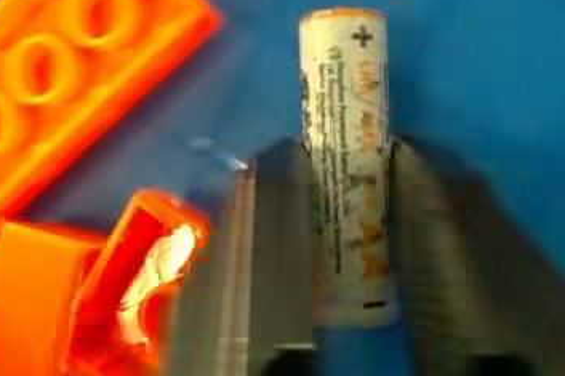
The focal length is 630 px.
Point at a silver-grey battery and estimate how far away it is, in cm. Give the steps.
Pixel: (344, 143)
Endpoints: (341, 8), (354, 326)
Apparent size = √((354 − 341)² + (326 − 8)²) = 318 px
True size ≈ 4.8 cm
Depth = focal length × true size ÷ apparent size = 630 × 4.8 ÷ 318 = 9.5 cm
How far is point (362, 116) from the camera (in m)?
0.10
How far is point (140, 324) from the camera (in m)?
0.11
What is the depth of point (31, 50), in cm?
11.8
